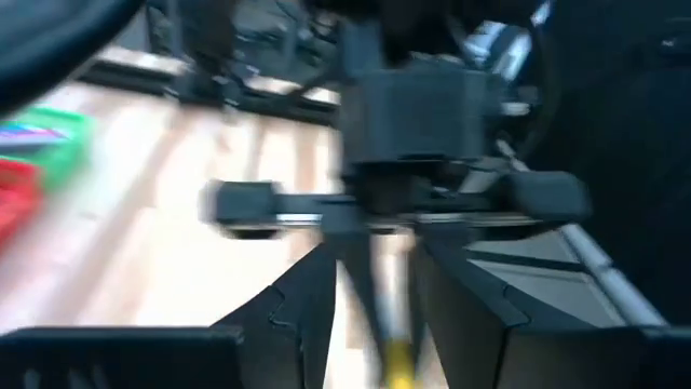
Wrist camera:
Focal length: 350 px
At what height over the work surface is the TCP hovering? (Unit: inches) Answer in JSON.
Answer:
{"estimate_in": 10.3}
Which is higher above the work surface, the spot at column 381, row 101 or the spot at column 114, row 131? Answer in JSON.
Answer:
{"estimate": "spot at column 381, row 101"}
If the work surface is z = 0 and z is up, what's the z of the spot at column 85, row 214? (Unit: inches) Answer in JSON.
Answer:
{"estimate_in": 0.0}
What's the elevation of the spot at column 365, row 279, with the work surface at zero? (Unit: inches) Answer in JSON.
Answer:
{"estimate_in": 8.4}
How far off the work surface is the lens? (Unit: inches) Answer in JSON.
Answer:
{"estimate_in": 13.5}
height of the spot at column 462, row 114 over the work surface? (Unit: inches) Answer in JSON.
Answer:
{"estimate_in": 11.6}
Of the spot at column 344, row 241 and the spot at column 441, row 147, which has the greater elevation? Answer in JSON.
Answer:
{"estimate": "spot at column 441, row 147"}
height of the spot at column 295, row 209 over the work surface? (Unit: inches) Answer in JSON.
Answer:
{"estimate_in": 8.9}
